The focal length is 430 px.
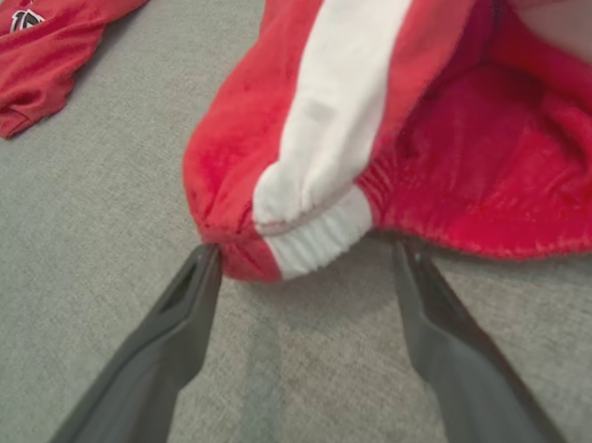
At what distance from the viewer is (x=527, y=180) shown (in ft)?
0.334

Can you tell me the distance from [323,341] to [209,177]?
52 mm

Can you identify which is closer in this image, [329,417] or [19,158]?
[329,417]

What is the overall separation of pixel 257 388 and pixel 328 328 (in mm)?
25

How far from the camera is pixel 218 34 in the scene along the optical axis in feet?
0.804

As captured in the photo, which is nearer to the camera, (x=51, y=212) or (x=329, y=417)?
(x=329, y=417)

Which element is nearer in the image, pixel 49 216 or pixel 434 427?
pixel 434 427

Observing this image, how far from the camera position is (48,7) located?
0.301 meters

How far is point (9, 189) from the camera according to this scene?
25.5cm

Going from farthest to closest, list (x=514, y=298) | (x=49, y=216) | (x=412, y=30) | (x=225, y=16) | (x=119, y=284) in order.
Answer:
(x=225, y=16) → (x=49, y=216) → (x=119, y=284) → (x=514, y=298) → (x=412, y=30)

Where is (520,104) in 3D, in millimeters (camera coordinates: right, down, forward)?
(57, -30, 109)

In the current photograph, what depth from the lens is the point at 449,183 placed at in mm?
107

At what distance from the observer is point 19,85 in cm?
27.8

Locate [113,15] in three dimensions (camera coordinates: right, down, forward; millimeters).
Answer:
(-133, -151, 311)

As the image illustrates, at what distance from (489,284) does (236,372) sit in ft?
0.232

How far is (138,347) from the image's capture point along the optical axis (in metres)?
0.076

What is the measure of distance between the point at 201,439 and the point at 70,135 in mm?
209

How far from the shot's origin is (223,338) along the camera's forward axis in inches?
5.04

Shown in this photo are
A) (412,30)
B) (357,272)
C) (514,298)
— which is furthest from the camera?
(357,272)

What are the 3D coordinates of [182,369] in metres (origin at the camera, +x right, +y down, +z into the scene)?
(-0.022, 0.029, 0.082)

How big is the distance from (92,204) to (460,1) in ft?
0.584

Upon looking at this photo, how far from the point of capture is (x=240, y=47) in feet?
0.732

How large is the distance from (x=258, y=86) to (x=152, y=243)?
83mm
